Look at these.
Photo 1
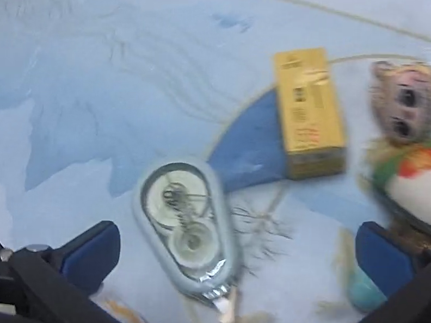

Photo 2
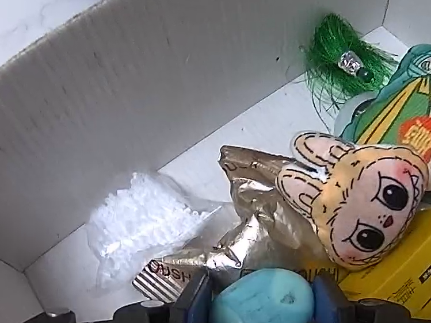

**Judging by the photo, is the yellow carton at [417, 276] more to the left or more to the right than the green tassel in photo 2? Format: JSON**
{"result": "right"}

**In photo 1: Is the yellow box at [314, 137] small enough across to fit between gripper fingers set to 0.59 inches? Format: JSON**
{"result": false}

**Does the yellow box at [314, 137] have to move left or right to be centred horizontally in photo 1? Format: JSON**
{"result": "left"}

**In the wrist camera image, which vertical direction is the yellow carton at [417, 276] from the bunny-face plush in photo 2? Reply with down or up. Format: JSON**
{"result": "down"}

